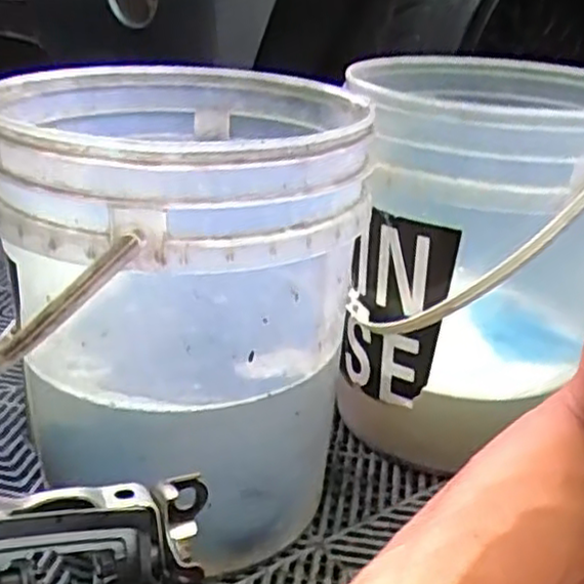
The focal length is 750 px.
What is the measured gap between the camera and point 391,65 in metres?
0.810

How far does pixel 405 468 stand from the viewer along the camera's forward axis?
0.778 m

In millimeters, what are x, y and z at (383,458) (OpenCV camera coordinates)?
(98, 178, 791)

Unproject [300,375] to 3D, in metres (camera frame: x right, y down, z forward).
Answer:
(0.007, 0.066, 0.591)

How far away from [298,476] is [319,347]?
0.121 meters

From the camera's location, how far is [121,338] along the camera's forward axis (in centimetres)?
50.1

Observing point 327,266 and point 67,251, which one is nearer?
point 67,251

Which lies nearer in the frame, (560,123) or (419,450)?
(560,123)

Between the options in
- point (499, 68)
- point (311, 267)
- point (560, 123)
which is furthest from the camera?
point (499, 68)

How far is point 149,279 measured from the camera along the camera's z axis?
48.1cm

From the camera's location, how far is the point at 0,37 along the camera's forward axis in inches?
47.68

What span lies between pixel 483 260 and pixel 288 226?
246mm

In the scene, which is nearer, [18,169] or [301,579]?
[18,169]

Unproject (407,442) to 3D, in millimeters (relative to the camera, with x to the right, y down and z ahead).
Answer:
(119, 156, 767)

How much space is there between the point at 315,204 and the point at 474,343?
0.387 meters

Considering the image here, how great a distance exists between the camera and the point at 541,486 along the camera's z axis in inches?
12.93

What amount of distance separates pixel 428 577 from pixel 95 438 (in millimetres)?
323

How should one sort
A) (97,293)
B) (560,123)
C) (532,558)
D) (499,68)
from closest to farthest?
(532,558)
(97,293)
(560,123)
(499,68)

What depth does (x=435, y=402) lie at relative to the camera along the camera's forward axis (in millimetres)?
730

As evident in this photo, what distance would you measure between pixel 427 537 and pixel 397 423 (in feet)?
1.430

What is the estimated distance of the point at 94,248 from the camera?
472mm

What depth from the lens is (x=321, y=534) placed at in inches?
26.99

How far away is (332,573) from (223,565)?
0.096 meters
